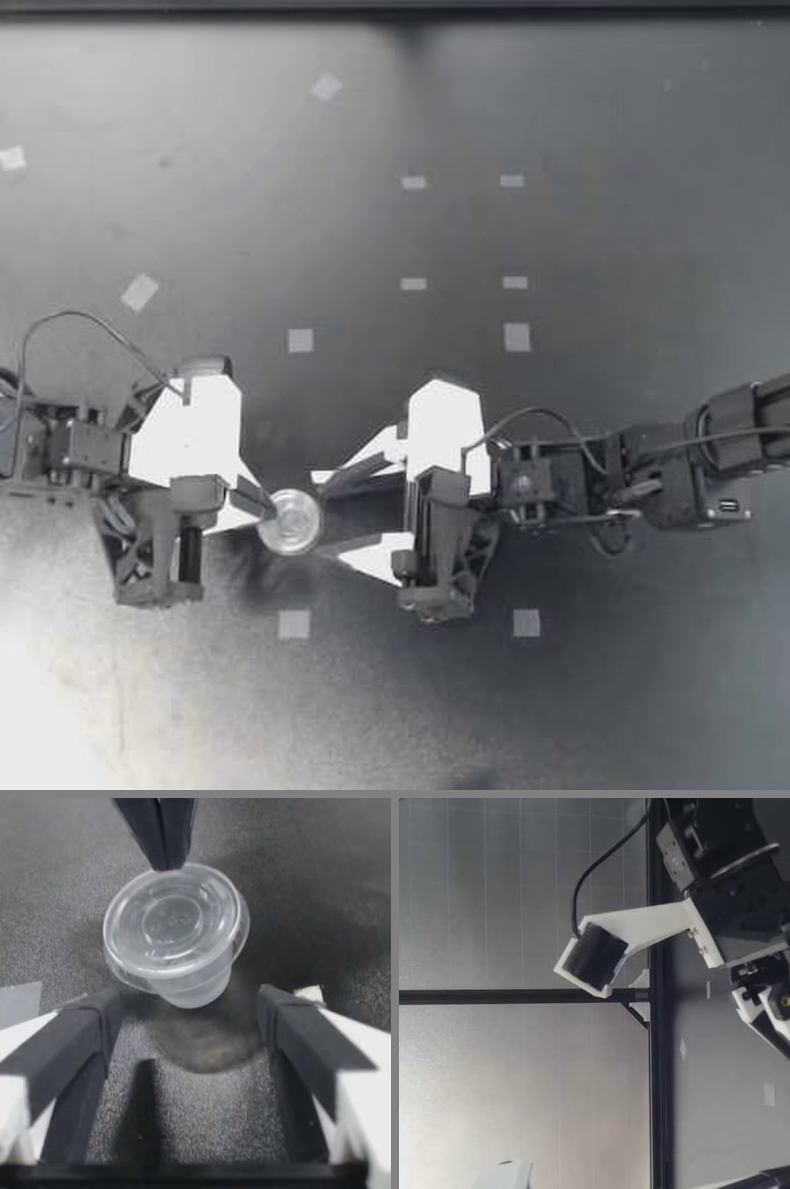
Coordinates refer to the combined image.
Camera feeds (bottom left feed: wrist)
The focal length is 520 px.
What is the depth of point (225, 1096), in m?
0.15
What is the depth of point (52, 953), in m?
0.20
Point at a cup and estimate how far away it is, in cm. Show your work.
Position in the image: (175, 933)
Endpoints: (147, 992), (201, 865)
Size in the image = √((201 - 147)² + (992 - 865)²) = 138 px
Actual size ≈ 3.9 cm
Distance from the camera = focal length × actual size / size in the image = 520 × 3.9 / 138 = 14.7 cm
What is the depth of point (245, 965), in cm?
17.6
